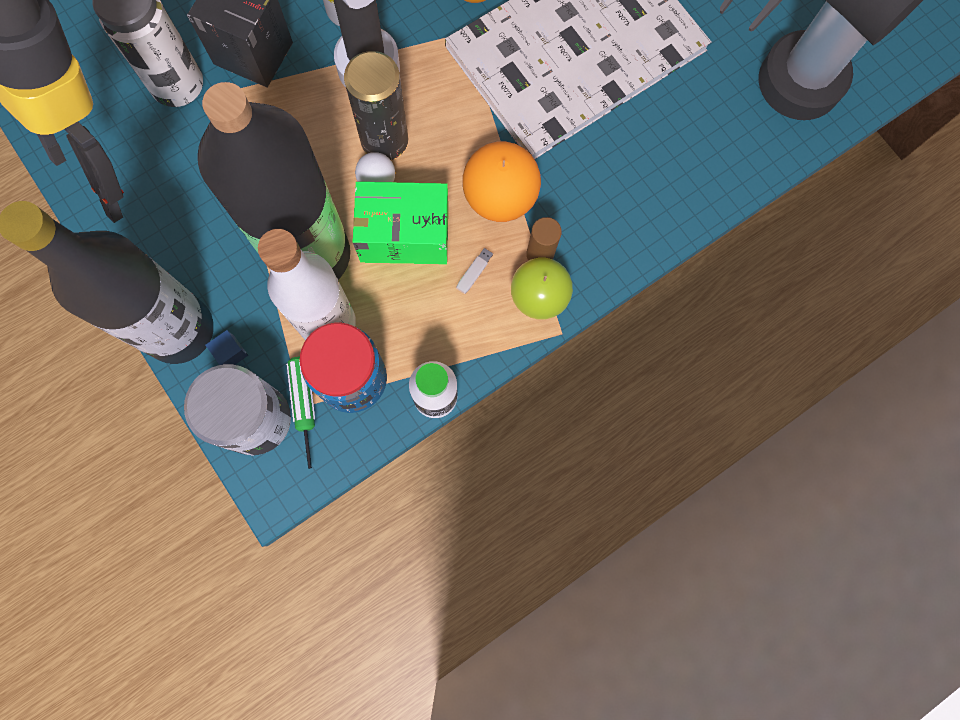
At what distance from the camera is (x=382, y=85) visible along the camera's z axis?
74.3 cm

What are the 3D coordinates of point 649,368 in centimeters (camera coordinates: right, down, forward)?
(31.8, 1.6, 147.3)

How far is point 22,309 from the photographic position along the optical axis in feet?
4.816

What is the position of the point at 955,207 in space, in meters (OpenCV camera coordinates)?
(0.941, -0.302, 1.553)

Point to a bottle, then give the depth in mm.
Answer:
[302, 284], 657 mm

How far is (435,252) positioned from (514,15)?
1.000ft

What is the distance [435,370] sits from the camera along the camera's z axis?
2.373 feet

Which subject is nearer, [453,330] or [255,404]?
[255,404]

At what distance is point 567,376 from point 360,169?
738mm

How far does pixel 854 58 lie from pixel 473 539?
3.094 ft

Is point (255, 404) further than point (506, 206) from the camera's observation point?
No

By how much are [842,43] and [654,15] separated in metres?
0.213

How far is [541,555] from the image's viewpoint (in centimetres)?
139.9

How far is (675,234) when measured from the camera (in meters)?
0.862

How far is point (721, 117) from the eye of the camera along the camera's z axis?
89.2 cm

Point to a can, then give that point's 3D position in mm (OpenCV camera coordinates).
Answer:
[377, 103], at (-98, -245, 748)

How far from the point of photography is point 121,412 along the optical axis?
1.433 m

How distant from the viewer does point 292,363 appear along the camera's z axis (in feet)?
2.628

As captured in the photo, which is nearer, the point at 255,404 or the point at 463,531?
the point at 255,404
